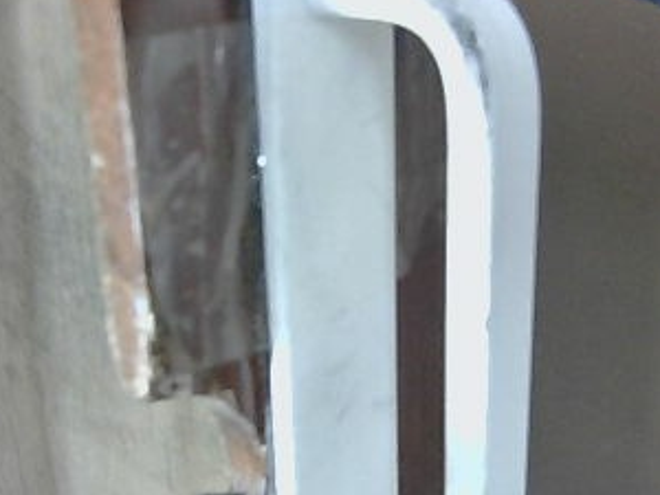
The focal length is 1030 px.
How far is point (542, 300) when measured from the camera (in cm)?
32.0

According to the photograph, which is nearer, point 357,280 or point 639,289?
point 357,280

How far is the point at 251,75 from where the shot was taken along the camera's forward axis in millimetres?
140

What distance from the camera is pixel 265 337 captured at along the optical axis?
0.151 meters

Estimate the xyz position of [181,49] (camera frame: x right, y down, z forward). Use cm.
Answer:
(-1.9, -2.5, 13.2)

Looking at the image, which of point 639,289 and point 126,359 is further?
point 639,289

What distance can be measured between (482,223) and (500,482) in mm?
40

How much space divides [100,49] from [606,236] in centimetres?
20.2

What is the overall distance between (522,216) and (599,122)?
0.169 metres

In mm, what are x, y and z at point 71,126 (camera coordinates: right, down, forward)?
(-64, -30, 262)

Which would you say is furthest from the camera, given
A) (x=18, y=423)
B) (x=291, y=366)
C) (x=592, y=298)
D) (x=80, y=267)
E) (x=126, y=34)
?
(x=18, y=423)

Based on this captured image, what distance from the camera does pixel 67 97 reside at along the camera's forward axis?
0.261 m

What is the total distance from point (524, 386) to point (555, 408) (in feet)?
0.628

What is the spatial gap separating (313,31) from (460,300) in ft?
0.136

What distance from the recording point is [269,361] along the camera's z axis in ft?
0.499

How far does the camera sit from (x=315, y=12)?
0.462 ft

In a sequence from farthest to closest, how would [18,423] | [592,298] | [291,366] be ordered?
[18,423]
[592,298]
[291,366]

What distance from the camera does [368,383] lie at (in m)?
0.162

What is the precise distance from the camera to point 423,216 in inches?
6.41

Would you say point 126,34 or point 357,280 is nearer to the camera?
point 126,34

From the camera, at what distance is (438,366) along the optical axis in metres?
0.173

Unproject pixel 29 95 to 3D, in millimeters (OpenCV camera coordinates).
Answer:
(-78, -39, 273)

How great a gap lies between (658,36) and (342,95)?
6.16 inches
